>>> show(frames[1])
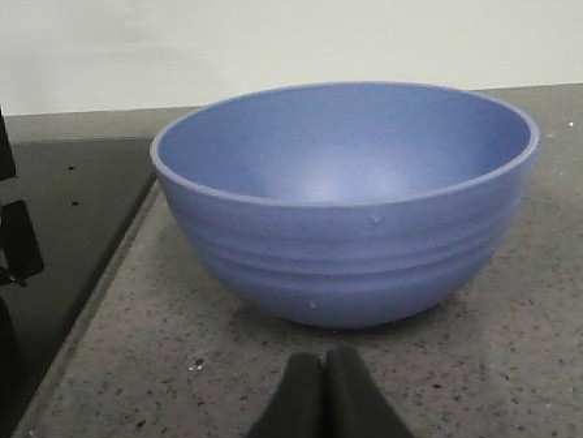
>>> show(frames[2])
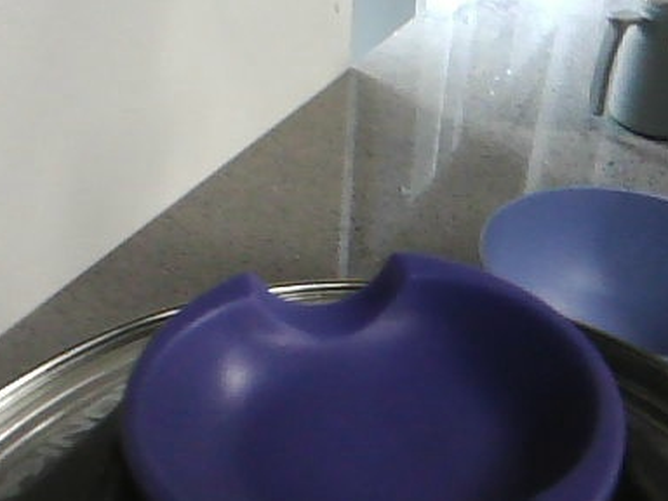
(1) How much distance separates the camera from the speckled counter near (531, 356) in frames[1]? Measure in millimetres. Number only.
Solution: 232
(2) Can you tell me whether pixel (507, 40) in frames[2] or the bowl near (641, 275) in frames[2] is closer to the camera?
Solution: bowl near (641, 275) in frames[2]
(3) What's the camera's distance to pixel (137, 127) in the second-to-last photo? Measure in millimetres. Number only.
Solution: 532
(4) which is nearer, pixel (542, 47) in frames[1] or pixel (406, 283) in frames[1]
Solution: pixel (406, 283) in frames[1]
